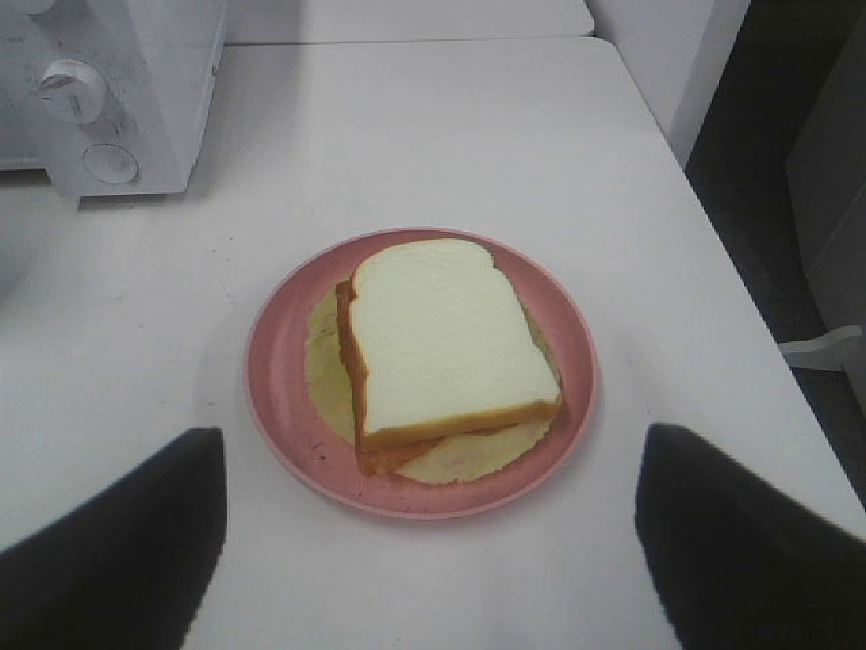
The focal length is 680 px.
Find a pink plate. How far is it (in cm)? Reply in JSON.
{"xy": [302, 440], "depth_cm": 38.2}
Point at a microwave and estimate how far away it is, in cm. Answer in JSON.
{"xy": [106, 80], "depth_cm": 43.4}
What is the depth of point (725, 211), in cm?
161.9
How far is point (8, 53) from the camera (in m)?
0.416
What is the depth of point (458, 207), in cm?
52.6
